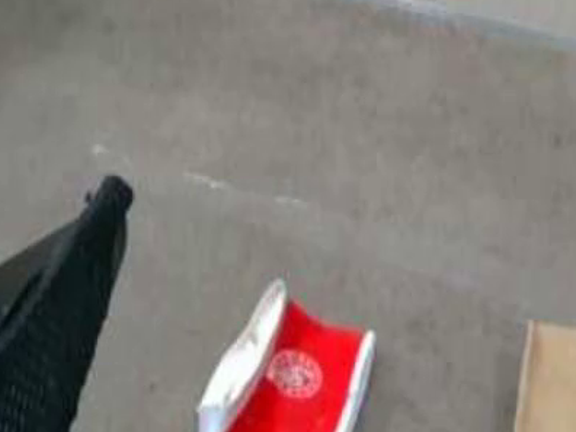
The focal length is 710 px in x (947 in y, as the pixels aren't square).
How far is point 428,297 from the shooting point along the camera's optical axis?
60.2 centimetres

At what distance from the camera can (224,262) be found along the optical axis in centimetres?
62.7

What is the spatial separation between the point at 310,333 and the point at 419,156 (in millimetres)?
271

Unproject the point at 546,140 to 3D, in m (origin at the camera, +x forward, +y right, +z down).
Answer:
(0.785, 0.295, -0.065)

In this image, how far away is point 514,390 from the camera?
53.1 cm

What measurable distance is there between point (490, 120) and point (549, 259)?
0.205 metres

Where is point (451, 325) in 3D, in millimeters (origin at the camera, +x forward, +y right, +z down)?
(580, 137, 68)

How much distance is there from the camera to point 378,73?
0.877 metres

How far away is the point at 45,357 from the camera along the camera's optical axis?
9.9cm

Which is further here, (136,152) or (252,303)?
(136,152)

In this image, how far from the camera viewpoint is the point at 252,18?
962 millimetres

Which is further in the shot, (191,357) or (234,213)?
(234,213)

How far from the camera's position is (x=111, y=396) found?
525 mm

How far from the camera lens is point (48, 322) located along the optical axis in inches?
3.93

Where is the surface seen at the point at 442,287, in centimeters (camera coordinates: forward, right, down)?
(61.2, 13.6, 4.7)

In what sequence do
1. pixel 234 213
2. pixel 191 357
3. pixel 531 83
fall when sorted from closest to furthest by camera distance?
pixel 191 357 → pixel 234 213 → pixel 531 83

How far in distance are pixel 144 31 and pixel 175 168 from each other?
0.248m

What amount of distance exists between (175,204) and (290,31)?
0.329 metres

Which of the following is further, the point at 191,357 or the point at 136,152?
the point at 136,152

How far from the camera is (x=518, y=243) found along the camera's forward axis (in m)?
0.657

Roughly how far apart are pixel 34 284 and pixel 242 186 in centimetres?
60.3

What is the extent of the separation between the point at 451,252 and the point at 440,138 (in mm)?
160

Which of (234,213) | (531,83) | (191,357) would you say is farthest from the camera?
(531,83)
